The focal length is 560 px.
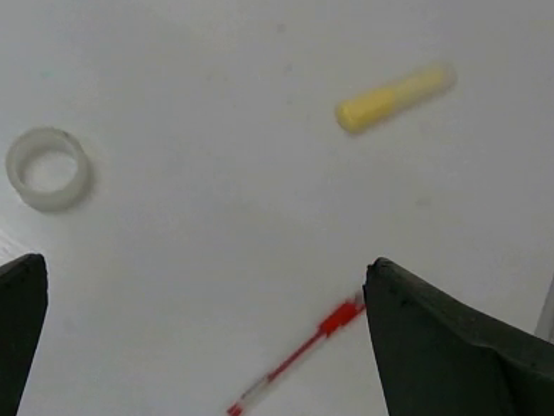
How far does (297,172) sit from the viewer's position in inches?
16.49

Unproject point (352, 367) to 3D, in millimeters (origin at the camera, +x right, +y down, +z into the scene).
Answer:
(51, 109, 392)

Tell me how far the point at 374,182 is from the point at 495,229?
0.106 m

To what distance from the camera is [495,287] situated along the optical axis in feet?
1.449

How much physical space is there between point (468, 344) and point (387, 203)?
34.8cm

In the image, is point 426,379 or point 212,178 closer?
point 426,379

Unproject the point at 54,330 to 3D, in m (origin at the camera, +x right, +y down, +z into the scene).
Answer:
(-0.140, 0.077, 0.341)

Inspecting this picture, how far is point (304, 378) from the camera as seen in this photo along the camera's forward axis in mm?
380

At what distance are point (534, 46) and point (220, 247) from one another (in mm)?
350

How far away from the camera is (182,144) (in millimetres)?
398

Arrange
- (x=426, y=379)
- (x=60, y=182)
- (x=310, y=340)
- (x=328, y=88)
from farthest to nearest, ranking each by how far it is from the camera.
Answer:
(x=328, y=88) > (x=310, y=340) > (x=60, y=182) > (x=426, y=379)

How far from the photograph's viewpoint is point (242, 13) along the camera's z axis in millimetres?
442

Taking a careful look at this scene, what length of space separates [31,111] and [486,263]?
356 millimetres

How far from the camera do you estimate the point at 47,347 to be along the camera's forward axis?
33.7 cm

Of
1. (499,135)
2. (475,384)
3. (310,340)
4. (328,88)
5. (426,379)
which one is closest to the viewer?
(475,384)

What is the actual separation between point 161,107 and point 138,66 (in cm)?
3.7

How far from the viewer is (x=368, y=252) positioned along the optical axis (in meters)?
0.418

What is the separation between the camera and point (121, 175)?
379 mm

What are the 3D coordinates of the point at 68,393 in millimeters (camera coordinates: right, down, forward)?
(-128, 115, 334)

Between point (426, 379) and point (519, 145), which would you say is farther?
point (519, 145)

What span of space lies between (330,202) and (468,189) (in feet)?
0.392

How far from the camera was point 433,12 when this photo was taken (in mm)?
499
